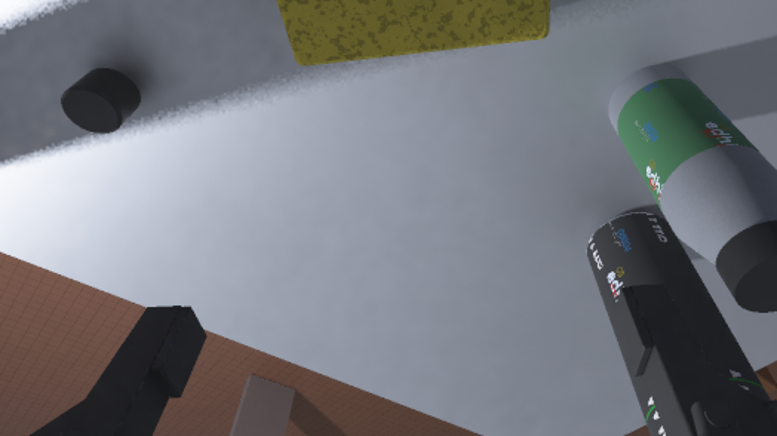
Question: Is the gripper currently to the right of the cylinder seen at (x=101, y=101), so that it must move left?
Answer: Yes

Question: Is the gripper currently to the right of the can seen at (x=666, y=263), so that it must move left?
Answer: No

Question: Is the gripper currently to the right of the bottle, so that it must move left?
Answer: No

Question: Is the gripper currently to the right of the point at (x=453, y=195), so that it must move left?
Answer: No

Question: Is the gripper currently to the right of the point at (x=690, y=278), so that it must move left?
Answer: No

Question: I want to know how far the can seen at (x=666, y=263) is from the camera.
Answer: From the look of it, the can seen at (x=666, y=263) is 257 mm from the camera.

